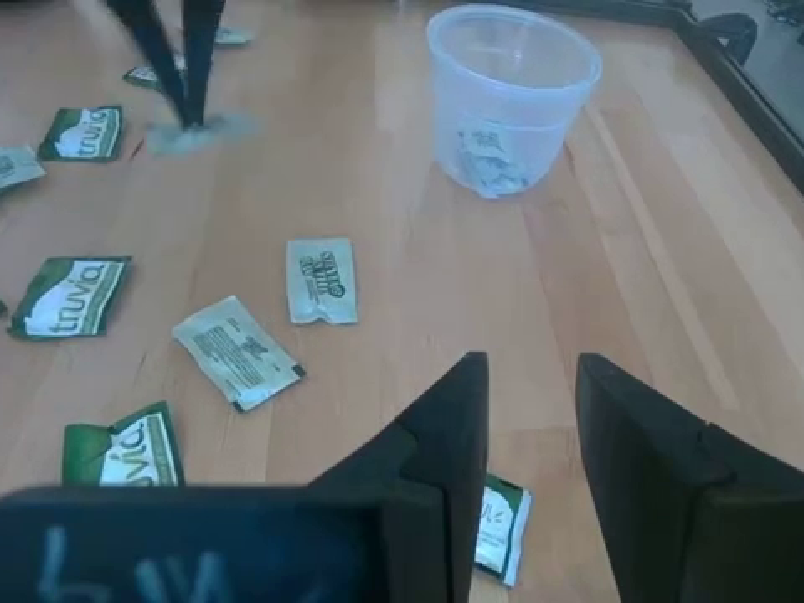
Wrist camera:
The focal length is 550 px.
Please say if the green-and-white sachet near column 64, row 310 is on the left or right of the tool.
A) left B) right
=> A
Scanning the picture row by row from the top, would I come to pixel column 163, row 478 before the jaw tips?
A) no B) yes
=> A
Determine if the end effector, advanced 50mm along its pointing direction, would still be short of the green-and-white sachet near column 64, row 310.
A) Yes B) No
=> A
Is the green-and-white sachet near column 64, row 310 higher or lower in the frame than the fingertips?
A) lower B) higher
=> B
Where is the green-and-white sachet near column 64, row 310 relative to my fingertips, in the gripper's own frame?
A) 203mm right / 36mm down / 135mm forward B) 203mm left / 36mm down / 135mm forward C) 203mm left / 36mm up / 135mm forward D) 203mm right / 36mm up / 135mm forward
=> B
